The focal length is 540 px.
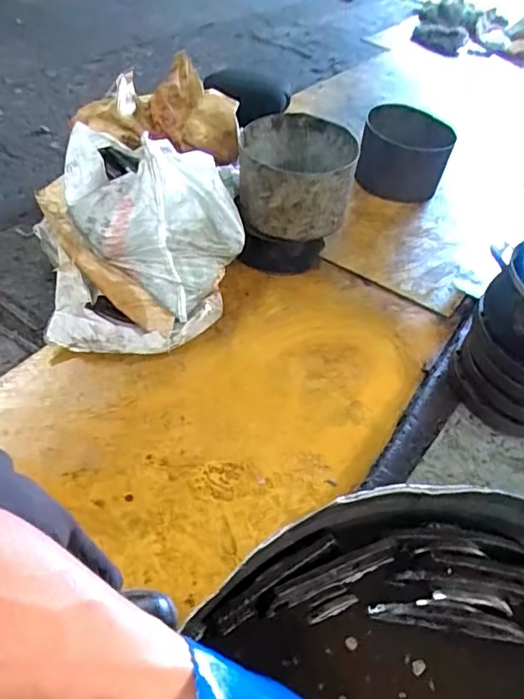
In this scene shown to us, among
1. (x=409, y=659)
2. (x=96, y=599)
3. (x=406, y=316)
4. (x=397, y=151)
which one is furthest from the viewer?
(x=397, y=151)

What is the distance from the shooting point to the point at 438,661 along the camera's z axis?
0.468 metres

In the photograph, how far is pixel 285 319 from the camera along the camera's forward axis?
1266 mm

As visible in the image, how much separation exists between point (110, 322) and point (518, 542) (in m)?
0.875

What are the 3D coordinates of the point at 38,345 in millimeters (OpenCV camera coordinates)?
(-463, -8, 1124)

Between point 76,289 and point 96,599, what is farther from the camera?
point 76,289

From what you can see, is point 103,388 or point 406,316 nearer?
point 103,388

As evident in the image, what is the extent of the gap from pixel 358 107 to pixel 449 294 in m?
1.126

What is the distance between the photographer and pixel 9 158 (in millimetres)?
1593

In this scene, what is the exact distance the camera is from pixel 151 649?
0.320 metres

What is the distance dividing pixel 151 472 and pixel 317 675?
1.913 feet

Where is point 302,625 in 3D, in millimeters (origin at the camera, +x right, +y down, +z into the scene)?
(36, 246, 483)

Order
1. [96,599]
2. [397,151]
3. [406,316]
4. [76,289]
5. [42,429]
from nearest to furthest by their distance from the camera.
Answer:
[96,599], [42,429], [76,289], [406,316], [397,151]

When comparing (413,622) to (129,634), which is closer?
(129,634)

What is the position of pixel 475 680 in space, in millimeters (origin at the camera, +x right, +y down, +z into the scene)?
(181, 281, 460)

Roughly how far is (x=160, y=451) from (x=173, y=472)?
5.0cm

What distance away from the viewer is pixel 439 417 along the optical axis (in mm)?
1058

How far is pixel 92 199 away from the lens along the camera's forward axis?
1.136 meters

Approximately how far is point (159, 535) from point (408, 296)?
82.6 cm

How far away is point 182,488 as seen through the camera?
95.9 cm

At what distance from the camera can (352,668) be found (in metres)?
0.463

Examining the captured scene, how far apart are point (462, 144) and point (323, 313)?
1.245m

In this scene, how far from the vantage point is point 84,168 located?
112.9 cm
